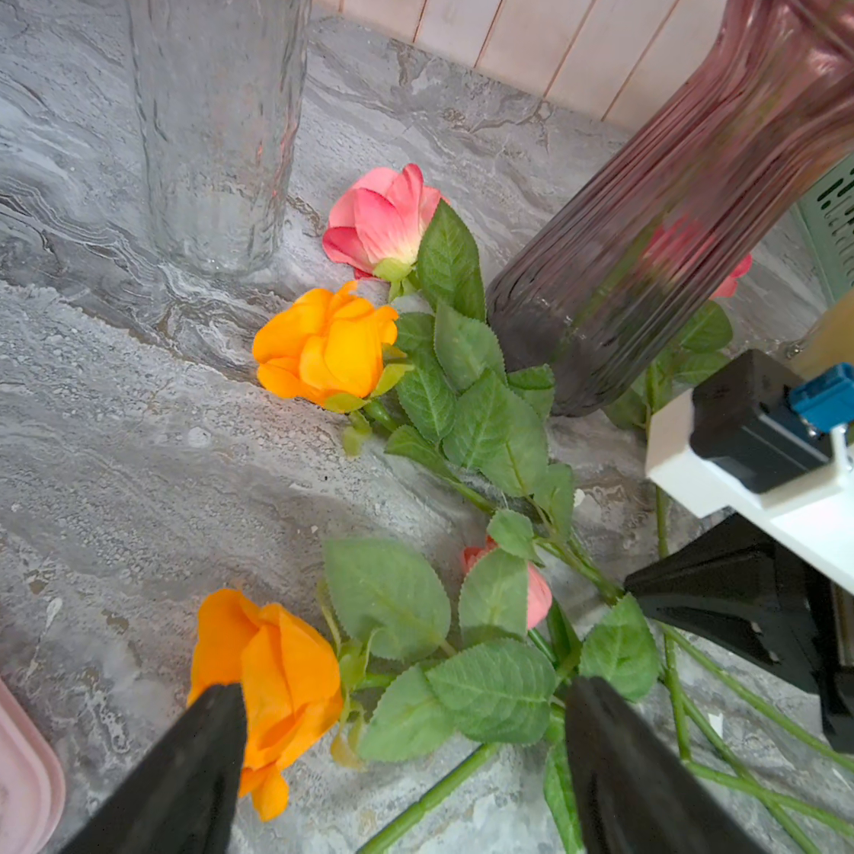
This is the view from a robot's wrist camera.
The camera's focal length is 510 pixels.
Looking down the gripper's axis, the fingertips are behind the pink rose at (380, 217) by 23.7cm.
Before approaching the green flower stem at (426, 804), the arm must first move 0.8cm right and 13.5cm down.
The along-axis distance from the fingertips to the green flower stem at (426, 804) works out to 5.2cm.
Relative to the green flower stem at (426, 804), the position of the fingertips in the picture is higher.
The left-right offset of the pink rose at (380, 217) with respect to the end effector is 1.4cm left.
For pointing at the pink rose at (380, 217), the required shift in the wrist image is up.
